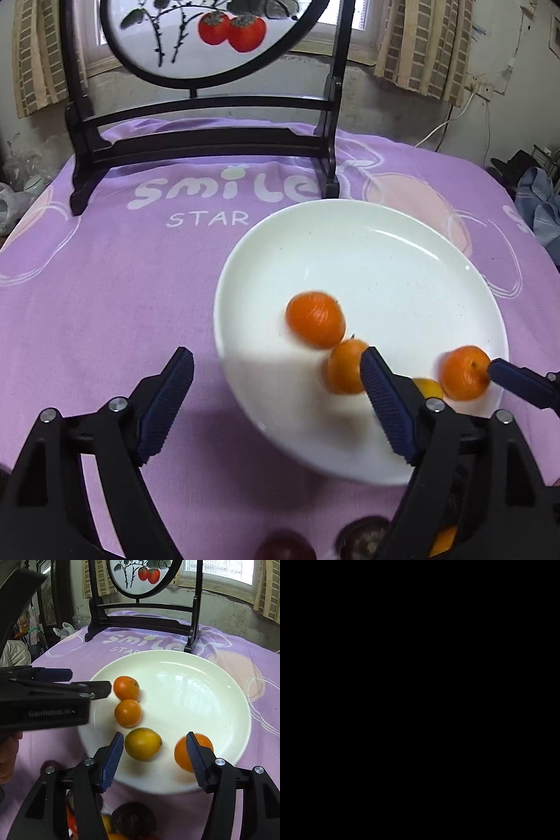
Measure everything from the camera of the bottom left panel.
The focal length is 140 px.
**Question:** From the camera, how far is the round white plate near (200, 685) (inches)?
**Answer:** ~9.5 in.

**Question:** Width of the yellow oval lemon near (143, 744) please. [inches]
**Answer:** ~1.5 in.

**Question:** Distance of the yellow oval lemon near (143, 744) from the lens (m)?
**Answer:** ~0.137 m.

